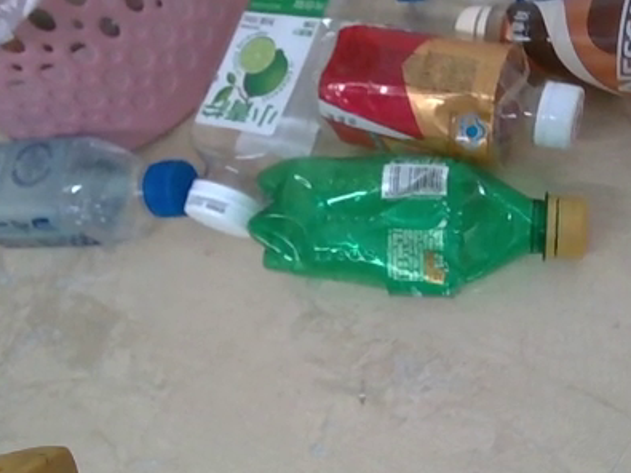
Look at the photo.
Along the camera's axes, how far is it from the lime-label bottle at 256,71 to the red-label bottle at 424,88 in each of left/right, up/down and forward/back?
a: right: 9.0 cm, down: 2.4 cm, back: 5.4 cm
b: left: 9.0 cm, up: 2.4 cm, back: 5.4 cm
c: right: 9.0 cm, up: 2.4 cm, back: 5.4 cm
d: left: 9.0 cm, down: 2.4 cm, back: 5.4 cm
-> a
Should the crushed green bottle at 392,229 go down or up in the frame in order to reach the red-label bottle at 424,88?
a: down
b: up
-> b
Is the crushed green bottle at 392,229 thinner than 12 cm across?
a: Yes
b: No
-> a
Moving the crushed green bottle at 392,229 toward the lime-label bottle at 256,71: is that a move to the left or to the right in this view?
a: right
b: left
-> b
